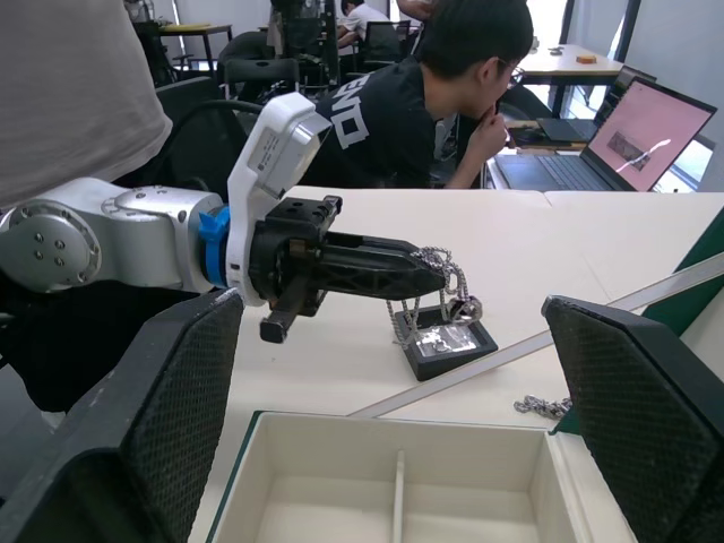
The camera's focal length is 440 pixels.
Input: What's the distance to point (382, 514) from the camera position?
A. 0.066 m
B. 0.033 m
C. 0.263 m
D. 0.132 m
Output: C
Input: If I'm looking through this camera, how far away is point (214, 356)?
A. 0.180 m
B. 0.082 m
C. 0.864 m
D. 0.394 m
Output: B
Input: For this image, determine the depth of point (623, 480).
A. 0.075 m
B. 0.052 m
Output: A
Input: Looking at this photo, what's the depth of point (277, 425)?
A. 0.265 m
B. 0.188 m
Output: A
Input: How much distance separates the camera from point (518, 437)?
A. 0.441 m
B. 0.264 m
Output: B
Input: distance point (382, 514) and point (623, 480)
A. 0.147 m
B. 0.329 m
C. 0.220 m
D. 0.098 m
Output: C
Input: Tell me the distance between point (554, 436) and point (277, 425).
A. 0.163 m
B. 0.106 m
Output: A
Input: What distance separates point (310, 431) from the camera?
A. 0.438 m
B. 0.269 m
Output: B
